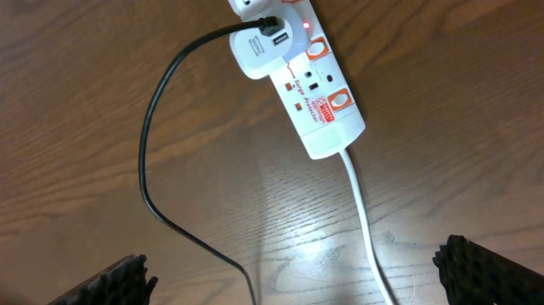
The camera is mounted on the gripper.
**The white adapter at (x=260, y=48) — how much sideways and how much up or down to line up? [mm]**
20 left; 55 up

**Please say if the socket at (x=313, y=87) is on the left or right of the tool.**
right

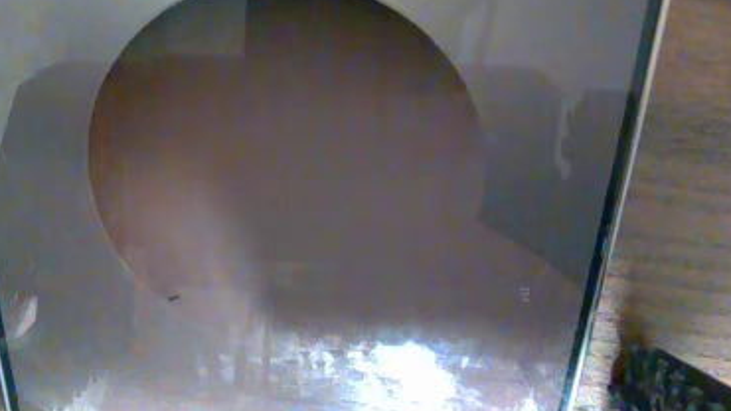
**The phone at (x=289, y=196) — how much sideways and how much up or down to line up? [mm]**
2 left; 34 up

